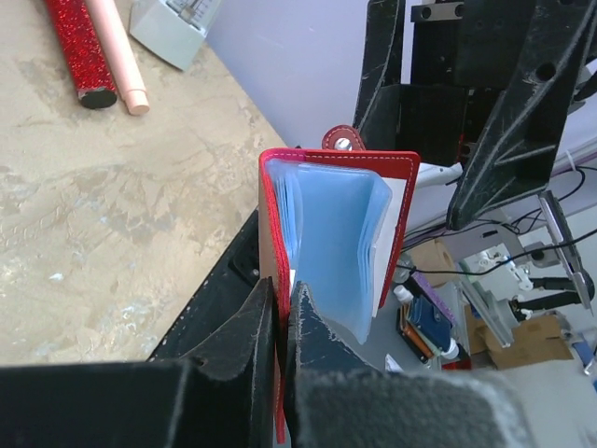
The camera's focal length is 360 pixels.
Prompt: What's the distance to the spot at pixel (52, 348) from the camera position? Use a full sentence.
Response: In this image, the depth of the spot at pixel (52, 348) is roughly 0.283 m.

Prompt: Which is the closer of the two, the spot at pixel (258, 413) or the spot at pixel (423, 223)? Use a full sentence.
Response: Between the spot at pixel (258, 413) and the spot at pixel (423, 223), the lens is nearest to the spot at pixel (258, 413).

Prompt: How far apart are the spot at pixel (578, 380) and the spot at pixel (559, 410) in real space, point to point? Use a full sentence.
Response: As the crow flies, the spot at pixel (578, 380) to the spot at pixel (559, 410) is 0.247 m.

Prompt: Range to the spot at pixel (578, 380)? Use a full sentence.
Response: Along the camera's viewing axis, the spot at pixel (578, 380) is 2.279 m out.

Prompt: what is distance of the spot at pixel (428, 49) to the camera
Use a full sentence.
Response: The distance from the camera to the spot at pixel (428, 49) is 0.225 m.

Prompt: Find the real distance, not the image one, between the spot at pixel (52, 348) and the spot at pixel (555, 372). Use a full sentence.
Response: The direct distance between the spot at pixel (52, 348) and the spot at pixel (555, 372) works out to 2.931 m.

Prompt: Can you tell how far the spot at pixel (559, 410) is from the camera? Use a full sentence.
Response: The estimated depth of the spot at pixel (559, 410) from the camera is 2.200 m.

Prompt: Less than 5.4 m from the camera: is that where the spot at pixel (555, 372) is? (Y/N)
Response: Y

